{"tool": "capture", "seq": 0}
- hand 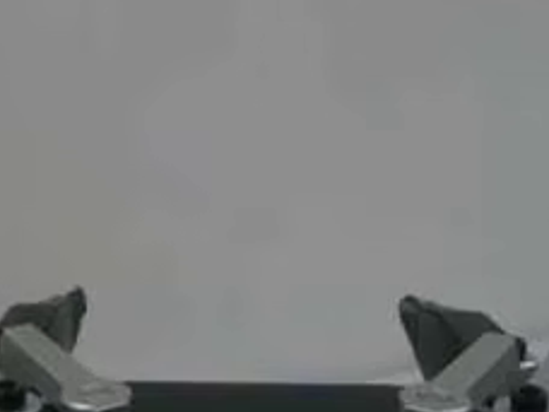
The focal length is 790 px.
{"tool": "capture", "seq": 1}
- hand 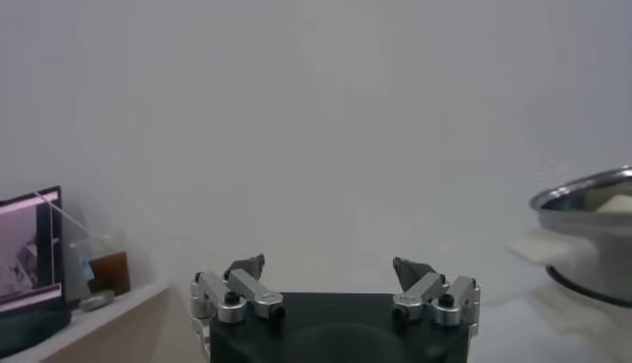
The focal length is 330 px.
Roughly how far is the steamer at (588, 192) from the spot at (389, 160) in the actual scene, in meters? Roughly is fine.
about 0.32 metres
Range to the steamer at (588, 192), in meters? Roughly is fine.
about 0.38 metres
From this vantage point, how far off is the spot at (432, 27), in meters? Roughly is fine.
about 0.64 metres
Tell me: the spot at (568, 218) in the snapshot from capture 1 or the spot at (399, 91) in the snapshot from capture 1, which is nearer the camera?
the spot at (568, 218) in the snapshot from capture 1
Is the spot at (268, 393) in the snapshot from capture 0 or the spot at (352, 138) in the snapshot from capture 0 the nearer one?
the spot at (268, 393) in the snapshot from capture 0
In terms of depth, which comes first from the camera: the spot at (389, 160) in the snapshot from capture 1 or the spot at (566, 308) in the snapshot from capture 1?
the spot at (566, 308) in the snapshot from capture 1
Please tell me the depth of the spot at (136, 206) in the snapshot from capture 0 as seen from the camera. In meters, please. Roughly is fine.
about 0.68 metres
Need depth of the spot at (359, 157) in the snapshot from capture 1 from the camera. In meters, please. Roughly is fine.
about 0.65 metres
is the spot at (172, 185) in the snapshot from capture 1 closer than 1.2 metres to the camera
yes
